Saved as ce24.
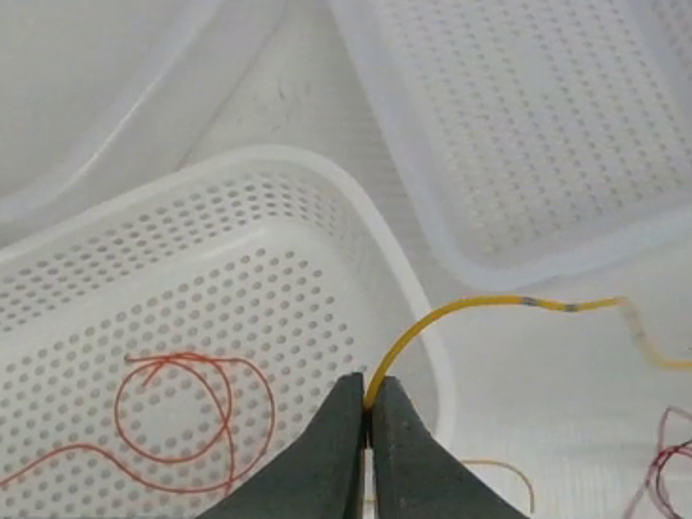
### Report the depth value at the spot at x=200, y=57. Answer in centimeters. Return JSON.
{"result_cm": 45.0}

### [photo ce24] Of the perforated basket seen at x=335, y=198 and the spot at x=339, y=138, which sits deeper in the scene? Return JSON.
{"result": "spot at x=339, y=138"}

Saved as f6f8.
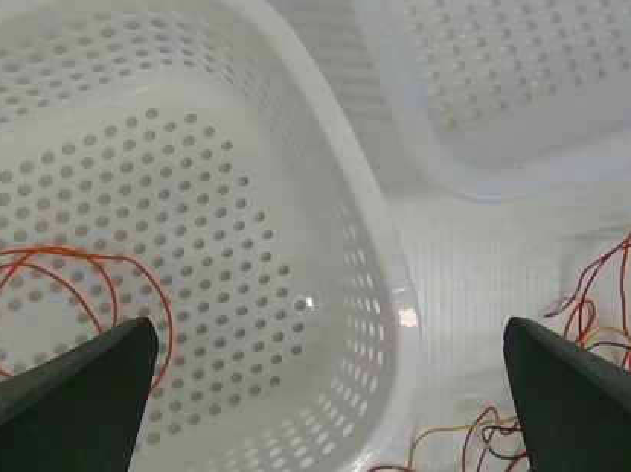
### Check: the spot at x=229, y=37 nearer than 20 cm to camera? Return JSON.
{"result": false}

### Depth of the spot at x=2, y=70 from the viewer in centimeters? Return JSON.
{"result_cm": 27.5}

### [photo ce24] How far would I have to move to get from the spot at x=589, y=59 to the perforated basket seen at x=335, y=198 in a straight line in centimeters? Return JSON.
{"result_cm": 24.0}

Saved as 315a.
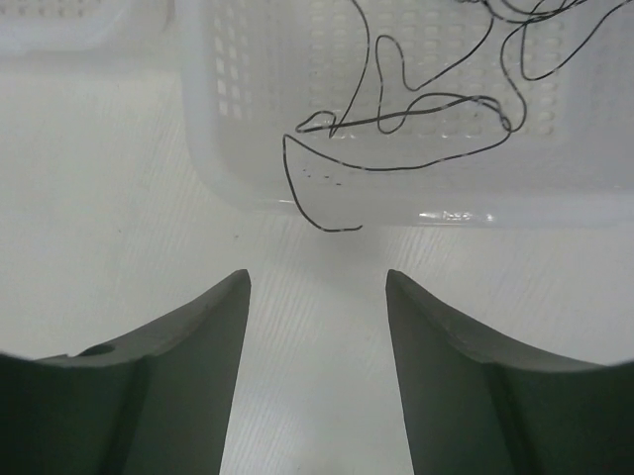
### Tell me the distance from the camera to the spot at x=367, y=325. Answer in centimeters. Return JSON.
{"result_cm": 30.6}

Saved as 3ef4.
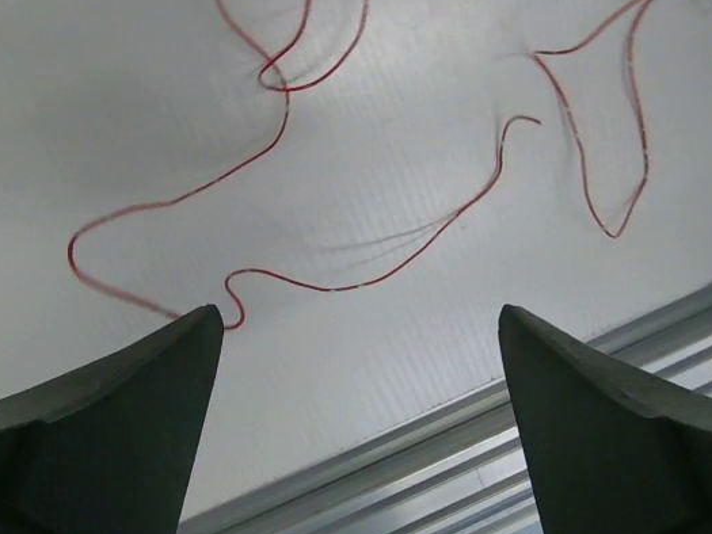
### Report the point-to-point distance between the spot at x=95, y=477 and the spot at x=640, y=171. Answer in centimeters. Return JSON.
{"result_cm": 30.1}

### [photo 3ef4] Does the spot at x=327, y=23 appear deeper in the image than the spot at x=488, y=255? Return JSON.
{"result": false}

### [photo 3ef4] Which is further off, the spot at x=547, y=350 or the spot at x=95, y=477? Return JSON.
{"result": "spot at x=547, y=350"}

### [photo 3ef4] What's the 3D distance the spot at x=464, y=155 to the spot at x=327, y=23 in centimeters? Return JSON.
{"result_cm": 9.2}

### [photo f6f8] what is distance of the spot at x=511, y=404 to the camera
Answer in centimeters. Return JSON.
{"result_cm": 33.4}

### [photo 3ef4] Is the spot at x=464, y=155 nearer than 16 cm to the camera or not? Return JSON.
{"result": false}

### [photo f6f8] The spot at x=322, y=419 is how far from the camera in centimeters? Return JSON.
{"result_cm": 28.9}

